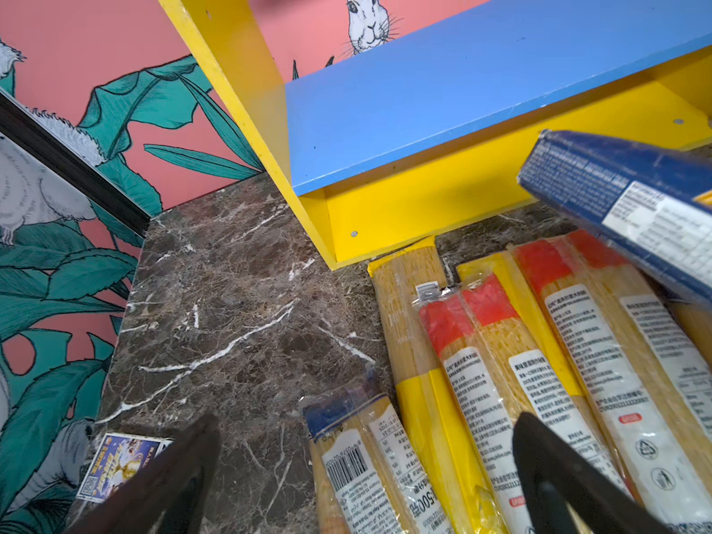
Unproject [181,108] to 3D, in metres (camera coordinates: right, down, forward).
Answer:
(-0.283, -0.242, 0.490)

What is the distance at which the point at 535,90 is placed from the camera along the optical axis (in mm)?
261

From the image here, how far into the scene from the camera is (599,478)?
0.218 ft

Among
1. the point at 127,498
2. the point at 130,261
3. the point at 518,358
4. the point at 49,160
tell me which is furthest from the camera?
the point at 130,261

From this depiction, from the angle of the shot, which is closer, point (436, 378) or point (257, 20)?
point (436, 378)

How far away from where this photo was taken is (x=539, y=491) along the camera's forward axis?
83 millimetres

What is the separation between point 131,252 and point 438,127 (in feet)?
2.025

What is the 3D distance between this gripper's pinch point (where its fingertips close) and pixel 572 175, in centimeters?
16.6

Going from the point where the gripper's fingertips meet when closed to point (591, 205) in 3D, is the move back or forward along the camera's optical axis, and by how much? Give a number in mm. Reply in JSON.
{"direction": "forward", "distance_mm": 61}

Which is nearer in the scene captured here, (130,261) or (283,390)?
(283,390)

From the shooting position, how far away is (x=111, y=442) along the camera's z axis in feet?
1.147

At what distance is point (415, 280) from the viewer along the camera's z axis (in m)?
0.329

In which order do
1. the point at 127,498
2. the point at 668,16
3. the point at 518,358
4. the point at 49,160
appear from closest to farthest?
the point at 127,498 < the point at 518,358 < the point at 668,16 < the point at 49,160

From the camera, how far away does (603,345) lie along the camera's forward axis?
227 mm

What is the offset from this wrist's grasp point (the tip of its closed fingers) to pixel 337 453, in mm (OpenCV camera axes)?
(-17, 89, 144)

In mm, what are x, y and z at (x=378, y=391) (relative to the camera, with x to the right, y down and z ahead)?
(20, 103, 266)

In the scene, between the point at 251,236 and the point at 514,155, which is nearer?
the point at 514,155

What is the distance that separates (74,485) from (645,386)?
62.6cm

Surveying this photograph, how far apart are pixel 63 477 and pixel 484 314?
54.0cm

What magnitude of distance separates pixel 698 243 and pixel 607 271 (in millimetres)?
143

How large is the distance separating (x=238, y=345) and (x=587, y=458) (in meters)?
0.359

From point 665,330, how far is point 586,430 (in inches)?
3.89

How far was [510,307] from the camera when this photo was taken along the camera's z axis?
0.857 ft

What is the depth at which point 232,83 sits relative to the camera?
0.703 feet

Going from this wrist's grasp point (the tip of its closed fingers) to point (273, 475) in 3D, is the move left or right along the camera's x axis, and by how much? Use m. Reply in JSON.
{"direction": "left", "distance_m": 0.083}

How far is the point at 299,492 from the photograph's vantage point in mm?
287

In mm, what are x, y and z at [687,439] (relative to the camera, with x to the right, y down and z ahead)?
(212, 103, 187)
